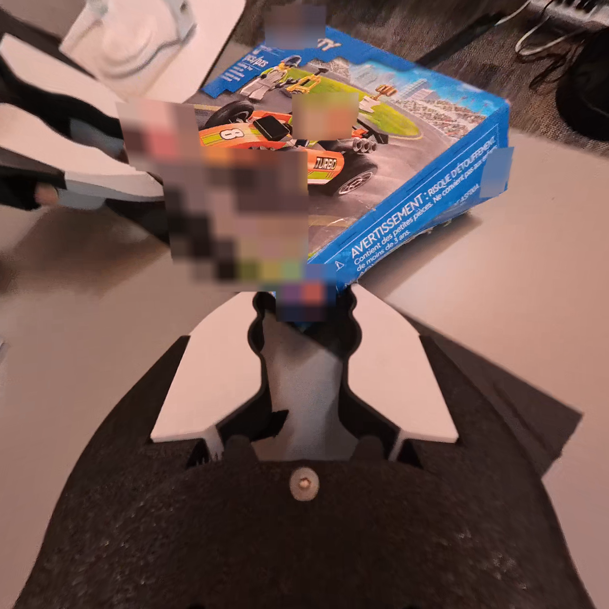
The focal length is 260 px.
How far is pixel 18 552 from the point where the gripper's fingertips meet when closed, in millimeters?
295

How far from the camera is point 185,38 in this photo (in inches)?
10.03

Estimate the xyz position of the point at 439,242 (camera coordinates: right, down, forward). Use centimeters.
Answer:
(8.8, -4.0, 16.5)

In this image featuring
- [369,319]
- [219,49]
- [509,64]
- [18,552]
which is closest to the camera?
[369,319]

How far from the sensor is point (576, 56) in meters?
0.850

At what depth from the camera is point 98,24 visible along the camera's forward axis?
29.5 cm

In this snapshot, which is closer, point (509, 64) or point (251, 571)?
point (251, 571)

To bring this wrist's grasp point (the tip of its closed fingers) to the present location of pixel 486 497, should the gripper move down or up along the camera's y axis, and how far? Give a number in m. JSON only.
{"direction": "down", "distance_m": 0.047}

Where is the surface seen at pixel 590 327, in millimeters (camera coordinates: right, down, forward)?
(155, 13, 139)

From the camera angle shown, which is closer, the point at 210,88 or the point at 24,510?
the point at 210,88

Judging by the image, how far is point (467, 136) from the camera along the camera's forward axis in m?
0.114

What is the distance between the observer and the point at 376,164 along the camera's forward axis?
0.389ft

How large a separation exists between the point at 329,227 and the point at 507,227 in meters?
0.123

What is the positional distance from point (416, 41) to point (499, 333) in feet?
4.644

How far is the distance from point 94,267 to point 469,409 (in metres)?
0.291

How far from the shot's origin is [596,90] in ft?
2.486

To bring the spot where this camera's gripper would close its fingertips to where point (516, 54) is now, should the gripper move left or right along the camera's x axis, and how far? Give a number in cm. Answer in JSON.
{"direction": "right", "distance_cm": 75.5}

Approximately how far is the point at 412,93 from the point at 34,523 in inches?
15.07

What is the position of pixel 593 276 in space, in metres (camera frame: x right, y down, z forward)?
(0.161, -0.016, 0.142)

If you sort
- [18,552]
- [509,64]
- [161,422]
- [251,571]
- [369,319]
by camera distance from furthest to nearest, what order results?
1. [509,64]
2. [18,552]
3. [369,319]
4. [161,422]
5. [251,571]

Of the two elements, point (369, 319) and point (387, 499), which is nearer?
point (387, 499)

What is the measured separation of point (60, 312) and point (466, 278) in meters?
0.327

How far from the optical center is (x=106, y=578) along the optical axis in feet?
0.127

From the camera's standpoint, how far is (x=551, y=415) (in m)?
0.136

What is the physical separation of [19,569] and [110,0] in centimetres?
55.2

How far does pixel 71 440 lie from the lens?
0.201m

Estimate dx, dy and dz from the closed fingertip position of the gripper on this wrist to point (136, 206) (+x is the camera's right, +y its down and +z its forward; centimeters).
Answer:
(-15.3, -8.1, 8.8)
